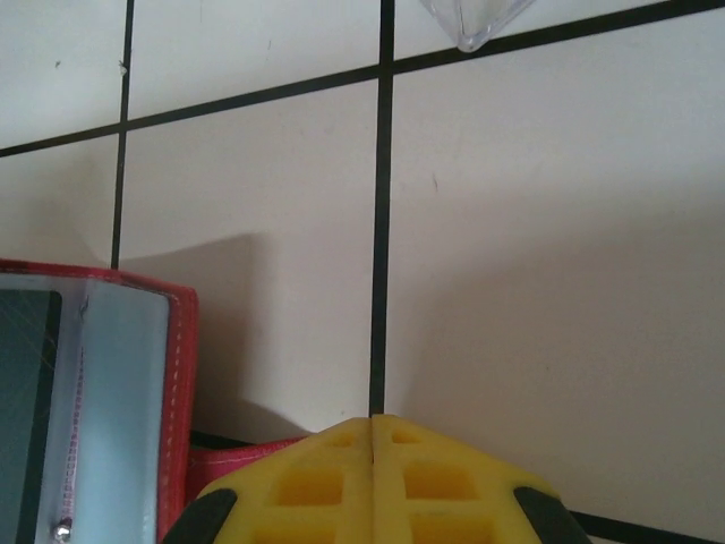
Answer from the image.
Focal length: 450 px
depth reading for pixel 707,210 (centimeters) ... 8.1
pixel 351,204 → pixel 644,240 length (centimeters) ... 6.4
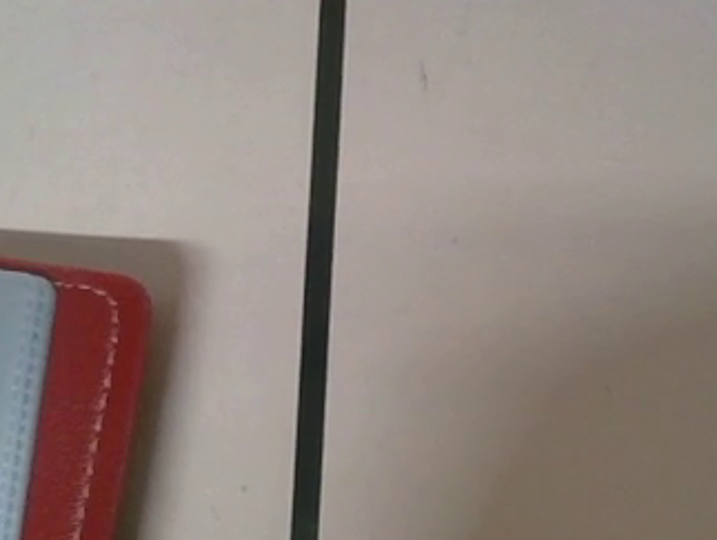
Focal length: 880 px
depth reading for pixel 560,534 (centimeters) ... 10.4
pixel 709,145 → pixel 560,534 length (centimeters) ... 5.0
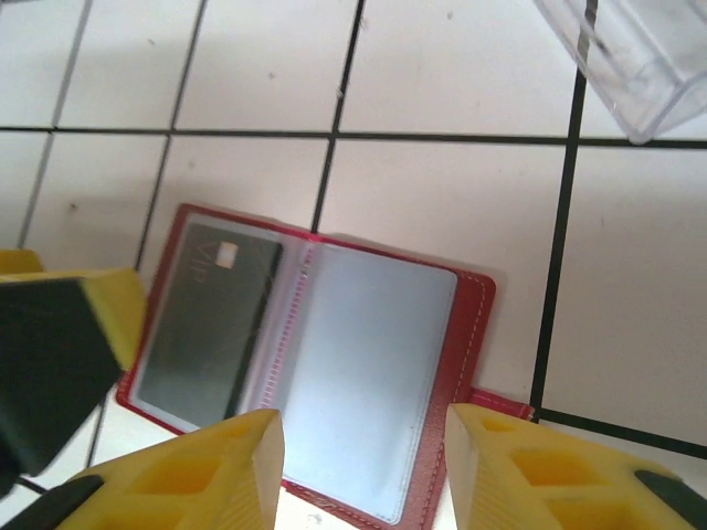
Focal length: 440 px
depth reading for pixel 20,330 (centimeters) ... 11.8
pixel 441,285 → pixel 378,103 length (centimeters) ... 8.8
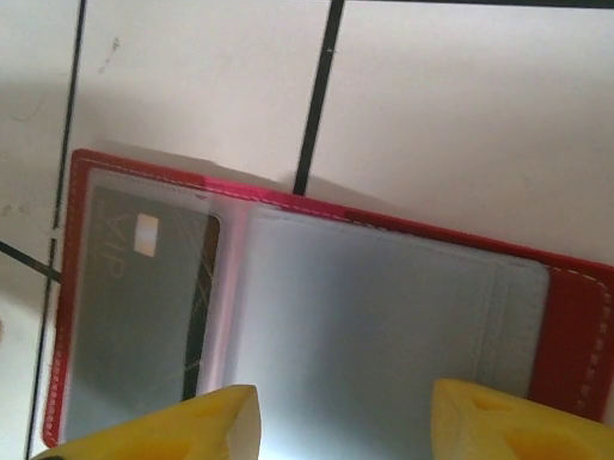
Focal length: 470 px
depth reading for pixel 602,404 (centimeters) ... 8.1
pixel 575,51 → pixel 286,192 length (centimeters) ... 6.9
